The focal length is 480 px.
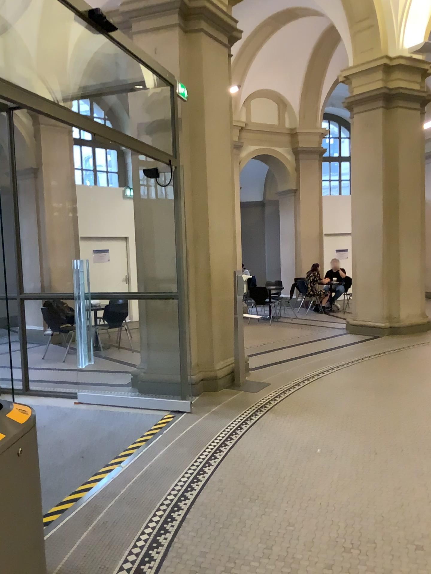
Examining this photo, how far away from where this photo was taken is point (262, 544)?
254 cm

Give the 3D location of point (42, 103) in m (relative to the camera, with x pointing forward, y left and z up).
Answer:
(2.81, 1.02, 1.07)

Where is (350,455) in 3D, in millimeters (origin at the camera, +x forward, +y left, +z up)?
(3551, -995, -1265)

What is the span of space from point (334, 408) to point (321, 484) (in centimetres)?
151

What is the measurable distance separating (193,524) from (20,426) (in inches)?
59.2

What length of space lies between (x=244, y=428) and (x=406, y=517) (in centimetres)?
167

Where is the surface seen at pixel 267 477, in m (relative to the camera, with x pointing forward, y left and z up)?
(3.25, -0.35, -1.31)

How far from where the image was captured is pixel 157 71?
447cm

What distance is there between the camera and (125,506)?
9.66 ft

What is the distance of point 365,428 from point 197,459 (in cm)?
149

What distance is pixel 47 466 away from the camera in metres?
3.52

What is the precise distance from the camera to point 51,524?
2.76 metres

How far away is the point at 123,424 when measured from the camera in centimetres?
436

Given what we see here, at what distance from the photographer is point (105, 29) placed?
11.4 feet

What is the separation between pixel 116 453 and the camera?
3.75 meters

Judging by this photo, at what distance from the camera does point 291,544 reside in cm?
252
